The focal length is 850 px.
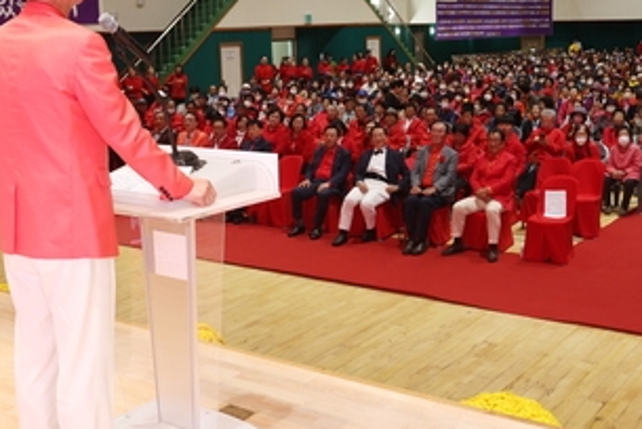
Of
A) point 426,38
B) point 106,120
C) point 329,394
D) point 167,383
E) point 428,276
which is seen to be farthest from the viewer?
point 426,38

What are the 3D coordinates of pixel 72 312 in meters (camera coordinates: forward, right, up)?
(2.44, -0.70, -0.28)

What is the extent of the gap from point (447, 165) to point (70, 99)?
560 cm

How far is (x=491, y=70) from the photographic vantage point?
804 inches

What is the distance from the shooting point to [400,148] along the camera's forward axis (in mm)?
9171

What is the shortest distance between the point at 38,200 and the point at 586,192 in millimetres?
6733

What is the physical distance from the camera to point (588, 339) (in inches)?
216

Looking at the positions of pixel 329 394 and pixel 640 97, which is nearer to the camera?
pixel 329 394

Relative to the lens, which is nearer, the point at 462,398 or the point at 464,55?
the point at 462,398

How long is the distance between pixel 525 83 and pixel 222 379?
41.9ft

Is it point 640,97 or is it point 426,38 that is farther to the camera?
point 426,38

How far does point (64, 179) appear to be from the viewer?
239 cm

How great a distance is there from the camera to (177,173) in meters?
2.45

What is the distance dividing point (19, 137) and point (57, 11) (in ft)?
1.25

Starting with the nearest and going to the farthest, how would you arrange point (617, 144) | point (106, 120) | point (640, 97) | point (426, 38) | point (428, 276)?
point (106, 120) < point (428, 276) < point (617, 144) < point (640, 97) < point (426, 38)

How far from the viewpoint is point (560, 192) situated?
285 inches

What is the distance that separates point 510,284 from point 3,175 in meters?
4.84

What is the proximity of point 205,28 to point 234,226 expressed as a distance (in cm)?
895

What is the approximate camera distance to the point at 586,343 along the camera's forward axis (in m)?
5.40

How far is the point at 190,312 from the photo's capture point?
2788mm

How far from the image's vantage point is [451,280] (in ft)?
22.1

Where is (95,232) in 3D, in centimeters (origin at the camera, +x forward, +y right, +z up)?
(241, -63, -5)

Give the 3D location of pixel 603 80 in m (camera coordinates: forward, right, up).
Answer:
(16.49, 5.56, 2.63)
